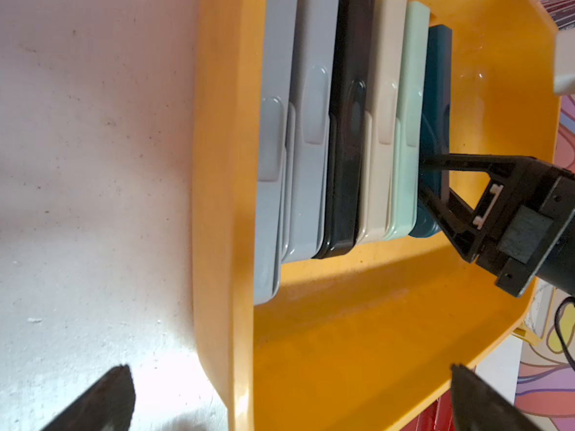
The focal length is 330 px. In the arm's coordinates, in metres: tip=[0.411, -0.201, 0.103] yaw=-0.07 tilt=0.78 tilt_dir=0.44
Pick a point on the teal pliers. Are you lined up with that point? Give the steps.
Teal pliers: at (439, 81)
Where the gripper would land if it went straight down: (172, 295)
Error right in the image ≈ 0.184 m
Error up in the image ≈ 0.112 m
Image right, in the arm's axes = (cos(yaw), sin(yaw)) = (cos(-0.07), sin(-0.07)) = (0.998, -0.070)
Image up, in the arm's axes = (-sin(yaw), cos(yaw)) = (0.070, 0.998)
Move = error right × image right + error up × image up = 0.184 × (0.998, -0.070) + 0.112 × (0.070, 0.998) = (0.191, 0.099) m
New position = tip + move = (0.411, -0.201) + (0.191, 0.099) = (0.602, -0.102) m
Length of the move = √(0.191² + 0.099²) = 0.215 m
Lined up (within 0.02 m)? 0.215 ≥ 0.02, so no
